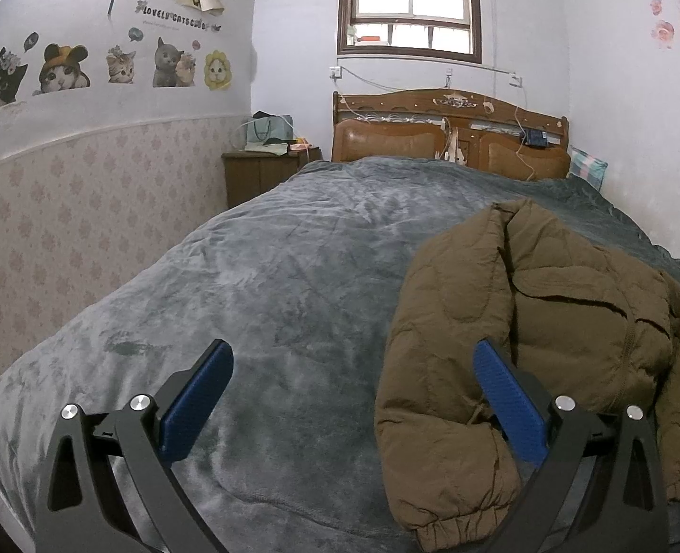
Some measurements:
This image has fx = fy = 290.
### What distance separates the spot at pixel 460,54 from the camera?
Estimated at 158.7 cm.

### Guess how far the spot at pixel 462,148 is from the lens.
Around 175.0 cm.

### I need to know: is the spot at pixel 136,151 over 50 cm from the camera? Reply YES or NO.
YES.

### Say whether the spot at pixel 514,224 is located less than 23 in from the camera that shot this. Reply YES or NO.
YES.

